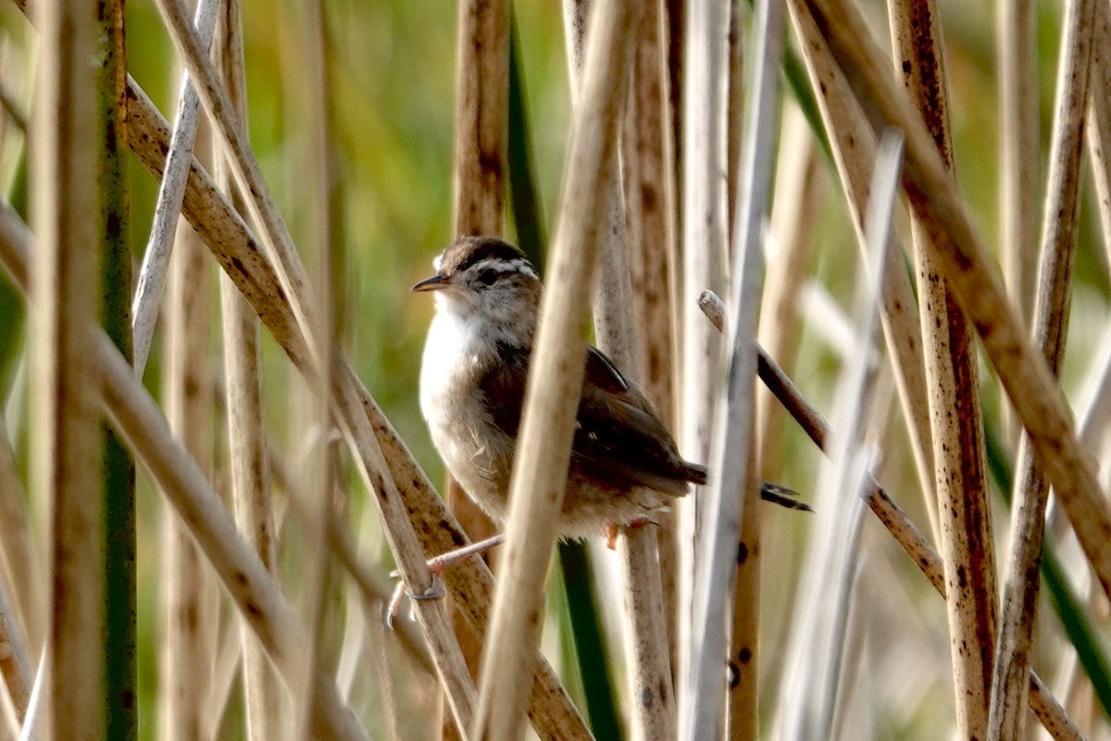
Depth-wise, of pixel 1083,335 and the marsh wren, the nearer is the marsh wren.
The photo places pixel 619,415 at a depth of 41.9 cm.
Comparing pixel 395,134 with pixel 931,299, the object at greater depth is pixel 395,134.
The distance of the marsh wren near 494,399 from pixel 931,299 is about 13.9 cm.
From pixel 619,415 to pixel 1083,335 it is 16.9 cm.
